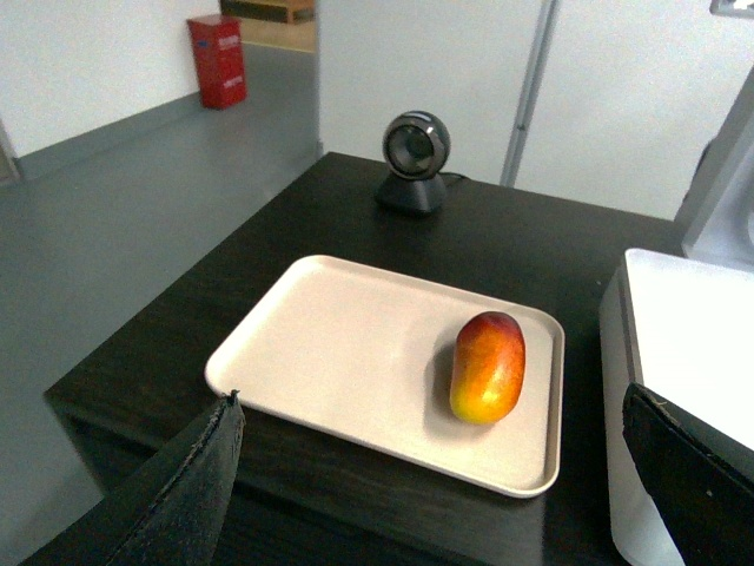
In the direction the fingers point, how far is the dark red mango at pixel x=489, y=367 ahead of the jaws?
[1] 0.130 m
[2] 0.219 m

2

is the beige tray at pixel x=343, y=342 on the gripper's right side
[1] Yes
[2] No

2

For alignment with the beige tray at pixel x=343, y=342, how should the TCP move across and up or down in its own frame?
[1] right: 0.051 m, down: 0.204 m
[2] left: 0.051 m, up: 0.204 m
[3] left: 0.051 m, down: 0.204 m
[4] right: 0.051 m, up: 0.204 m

3

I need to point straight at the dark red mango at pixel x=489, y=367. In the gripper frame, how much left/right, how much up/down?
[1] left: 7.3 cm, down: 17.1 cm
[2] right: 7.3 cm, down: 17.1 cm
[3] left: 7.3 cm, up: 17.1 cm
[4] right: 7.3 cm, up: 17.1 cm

2

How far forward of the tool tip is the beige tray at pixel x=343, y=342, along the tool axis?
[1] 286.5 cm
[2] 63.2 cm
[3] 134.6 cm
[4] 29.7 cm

4

